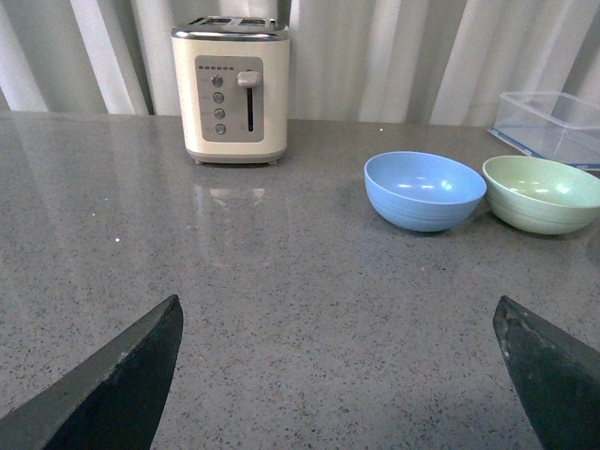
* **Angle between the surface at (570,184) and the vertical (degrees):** 28
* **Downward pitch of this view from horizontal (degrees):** 32
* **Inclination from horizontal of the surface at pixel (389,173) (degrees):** 65
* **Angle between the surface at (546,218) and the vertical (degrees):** 16
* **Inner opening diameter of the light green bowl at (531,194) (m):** 0.131
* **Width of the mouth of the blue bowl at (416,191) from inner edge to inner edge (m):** 0.129
